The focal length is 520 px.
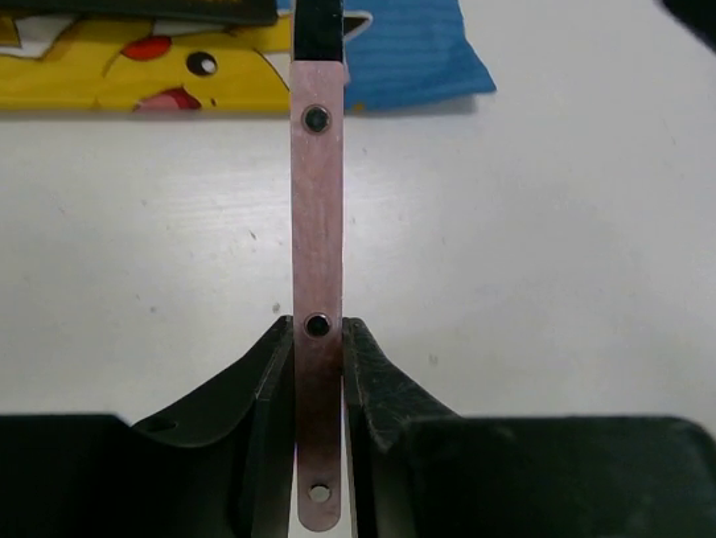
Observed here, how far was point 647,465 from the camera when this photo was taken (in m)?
0.032

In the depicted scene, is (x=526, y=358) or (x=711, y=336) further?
(x=711, y=336)

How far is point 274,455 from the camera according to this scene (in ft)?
0.285

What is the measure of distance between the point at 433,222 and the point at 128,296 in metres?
0.203

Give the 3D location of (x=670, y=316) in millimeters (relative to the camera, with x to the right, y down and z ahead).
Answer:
(252, 38, 422)

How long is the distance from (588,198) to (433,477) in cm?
43.4

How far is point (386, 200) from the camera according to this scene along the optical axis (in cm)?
35.3

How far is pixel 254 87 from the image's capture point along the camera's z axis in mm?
330

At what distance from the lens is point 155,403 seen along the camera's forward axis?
272 mm

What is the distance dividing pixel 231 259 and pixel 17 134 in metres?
0.136

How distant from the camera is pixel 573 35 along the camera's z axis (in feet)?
1.510

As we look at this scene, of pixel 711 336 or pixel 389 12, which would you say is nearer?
pixel 389 12

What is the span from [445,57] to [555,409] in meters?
0.267

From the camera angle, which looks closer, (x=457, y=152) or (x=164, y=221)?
(x=164, y=221)

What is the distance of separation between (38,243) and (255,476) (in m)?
0.258

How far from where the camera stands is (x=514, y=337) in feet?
1.195

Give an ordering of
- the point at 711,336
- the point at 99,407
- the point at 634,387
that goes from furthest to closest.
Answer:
1. the point at 711,336
2. the point at 634,387
3. the point at 99,407

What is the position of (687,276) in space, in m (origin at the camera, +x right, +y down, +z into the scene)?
(0.276, 0.007, 0.440)

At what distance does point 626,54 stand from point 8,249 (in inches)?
20.35

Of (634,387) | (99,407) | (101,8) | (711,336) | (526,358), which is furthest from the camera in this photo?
(711,336)

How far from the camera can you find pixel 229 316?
0.975 ft

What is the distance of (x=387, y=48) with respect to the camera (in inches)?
14.78

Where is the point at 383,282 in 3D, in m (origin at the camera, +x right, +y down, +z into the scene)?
(0.017, 0.009, 0.338)
